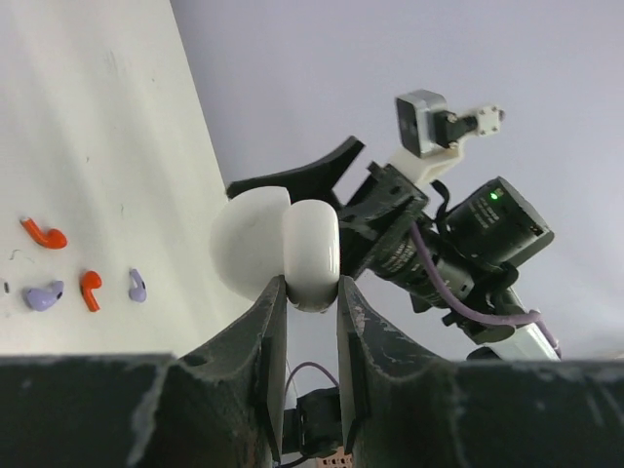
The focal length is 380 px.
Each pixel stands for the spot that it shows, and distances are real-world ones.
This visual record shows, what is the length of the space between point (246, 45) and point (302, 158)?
24.2 cm

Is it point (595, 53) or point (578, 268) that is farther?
point (578, 268)

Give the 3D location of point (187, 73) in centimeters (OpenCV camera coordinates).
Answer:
(-23.0, -28.1, 66.6)

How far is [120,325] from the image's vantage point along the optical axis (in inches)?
13.11

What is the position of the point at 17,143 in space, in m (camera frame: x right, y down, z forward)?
(-0.212, -0.063, 0.264)

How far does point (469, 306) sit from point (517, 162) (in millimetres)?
575

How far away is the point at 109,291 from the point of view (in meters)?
0.328

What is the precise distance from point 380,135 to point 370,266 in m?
0.537

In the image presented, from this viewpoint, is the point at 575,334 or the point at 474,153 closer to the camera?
the point at 474,153

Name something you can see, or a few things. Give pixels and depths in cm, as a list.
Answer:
- white charging case (311, 249): 13.6 cm

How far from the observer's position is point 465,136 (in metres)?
0.266

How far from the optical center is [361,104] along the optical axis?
2.489 feet

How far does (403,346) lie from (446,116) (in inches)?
8.39

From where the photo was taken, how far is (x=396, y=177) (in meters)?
0.268

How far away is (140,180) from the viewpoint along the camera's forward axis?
423mm

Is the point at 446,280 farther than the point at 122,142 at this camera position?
No

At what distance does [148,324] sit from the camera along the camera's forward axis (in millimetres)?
377

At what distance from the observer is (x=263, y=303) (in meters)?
0.111
